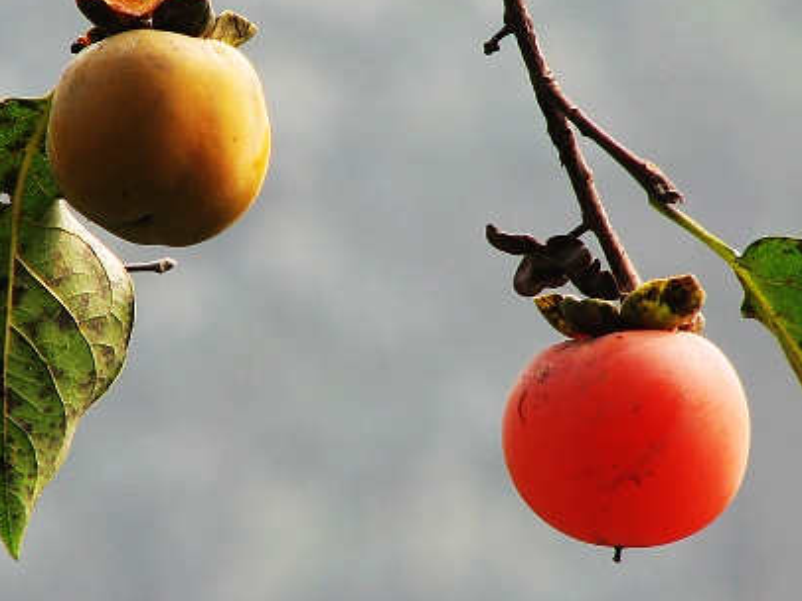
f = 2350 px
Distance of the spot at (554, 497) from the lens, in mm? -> about 530 mm
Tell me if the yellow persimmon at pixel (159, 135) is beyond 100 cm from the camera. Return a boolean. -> false
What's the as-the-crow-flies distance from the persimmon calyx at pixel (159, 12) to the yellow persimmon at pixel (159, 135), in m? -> about 0.04 m
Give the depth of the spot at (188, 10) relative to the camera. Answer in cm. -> about 53 cm
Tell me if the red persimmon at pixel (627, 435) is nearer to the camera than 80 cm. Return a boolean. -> true
